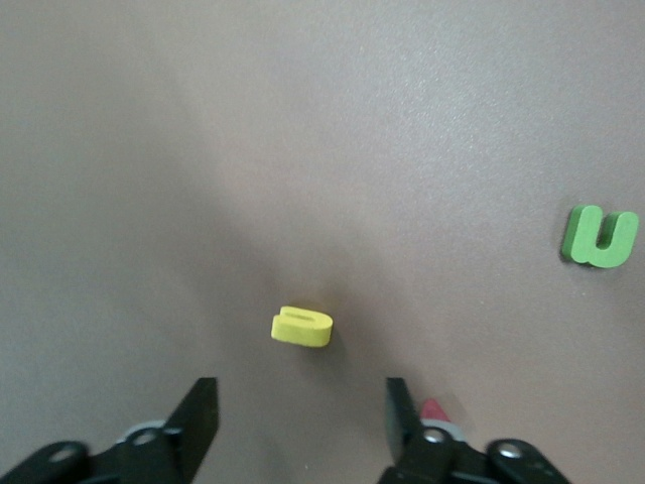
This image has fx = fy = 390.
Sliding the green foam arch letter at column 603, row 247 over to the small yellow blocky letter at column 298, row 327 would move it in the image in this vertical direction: down.
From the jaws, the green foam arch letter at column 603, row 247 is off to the right as seen in the photo.
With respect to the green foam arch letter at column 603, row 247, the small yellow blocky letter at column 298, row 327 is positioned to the left in the frame.
